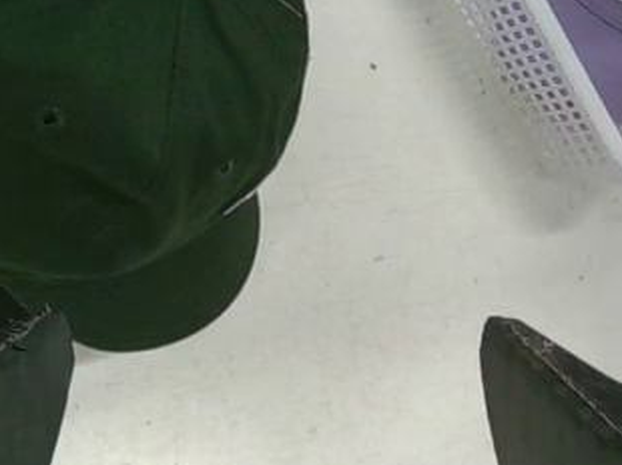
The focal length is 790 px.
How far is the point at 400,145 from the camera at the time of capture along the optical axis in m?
0.587

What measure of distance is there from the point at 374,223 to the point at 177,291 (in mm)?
237

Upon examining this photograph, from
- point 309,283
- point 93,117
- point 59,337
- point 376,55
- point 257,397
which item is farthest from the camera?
point 376,55

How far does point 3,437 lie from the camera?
116 mm

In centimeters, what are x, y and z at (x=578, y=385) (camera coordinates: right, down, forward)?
(3.6, 2.1, 10.6)

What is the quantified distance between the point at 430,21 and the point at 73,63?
0.458 metres

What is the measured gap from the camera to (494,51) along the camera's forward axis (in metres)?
0.613

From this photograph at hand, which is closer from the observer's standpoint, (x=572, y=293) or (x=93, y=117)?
(x=93, y=117)

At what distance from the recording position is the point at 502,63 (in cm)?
61.8

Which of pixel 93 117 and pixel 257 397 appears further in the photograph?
pixel 257 397

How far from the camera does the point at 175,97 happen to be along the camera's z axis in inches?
9.03

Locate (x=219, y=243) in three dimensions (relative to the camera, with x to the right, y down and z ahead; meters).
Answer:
(-0.042, 0.005, 0.362)

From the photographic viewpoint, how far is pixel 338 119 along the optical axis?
0.558m

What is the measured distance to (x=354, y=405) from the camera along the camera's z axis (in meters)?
0.534

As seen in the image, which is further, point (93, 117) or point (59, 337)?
point (93, 117)

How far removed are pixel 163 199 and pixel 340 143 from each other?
0.323 metres

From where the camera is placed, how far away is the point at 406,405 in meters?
0.560

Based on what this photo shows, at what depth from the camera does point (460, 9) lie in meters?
0.616

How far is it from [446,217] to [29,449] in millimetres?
502

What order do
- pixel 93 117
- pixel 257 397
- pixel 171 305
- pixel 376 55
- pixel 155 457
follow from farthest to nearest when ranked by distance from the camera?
pixel 376 55
pixel 257 397
pixel 155 457
pixel 171 305
pixel 93 117

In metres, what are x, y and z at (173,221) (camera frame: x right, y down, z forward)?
(-0.045, -0.004, 0.259)

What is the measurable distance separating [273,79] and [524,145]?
0.447 metres

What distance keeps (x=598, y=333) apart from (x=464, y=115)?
0.232 m
